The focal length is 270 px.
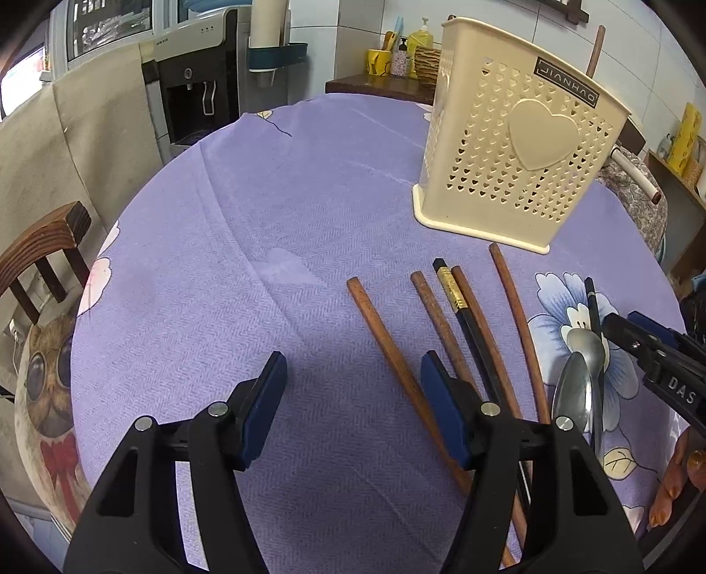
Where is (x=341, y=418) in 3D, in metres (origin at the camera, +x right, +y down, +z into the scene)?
(-0.005, 0.060, 0.112)

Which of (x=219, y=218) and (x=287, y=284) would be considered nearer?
(x=287, y=284)

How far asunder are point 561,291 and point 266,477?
0.235 m

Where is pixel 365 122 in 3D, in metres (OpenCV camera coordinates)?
(0.017, -0.226, 0.330)

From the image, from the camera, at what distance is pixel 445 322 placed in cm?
14.4

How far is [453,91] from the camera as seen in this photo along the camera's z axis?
12.1 cm

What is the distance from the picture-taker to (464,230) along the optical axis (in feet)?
0.648

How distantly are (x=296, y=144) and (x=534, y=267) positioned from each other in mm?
270

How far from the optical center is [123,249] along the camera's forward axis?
16.3 cm

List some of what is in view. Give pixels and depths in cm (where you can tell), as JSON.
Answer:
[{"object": "water dispenser", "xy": [194, 88]}, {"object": "cream perforated utensil holder", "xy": [512, 145], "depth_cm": 13.6}, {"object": "wooden chair", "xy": [39, 256]}, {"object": "gold band", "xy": [459, 304]}]

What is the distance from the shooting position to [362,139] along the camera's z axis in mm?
293

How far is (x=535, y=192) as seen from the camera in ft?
0.524

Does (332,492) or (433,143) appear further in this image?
(433,143)

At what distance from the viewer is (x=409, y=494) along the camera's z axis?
9.1cm

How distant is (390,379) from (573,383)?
11.3 centimetres

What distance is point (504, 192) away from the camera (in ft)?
0.546

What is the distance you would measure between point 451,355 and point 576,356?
0.278ft

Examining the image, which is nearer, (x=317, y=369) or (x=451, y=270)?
(x=317, y=369)
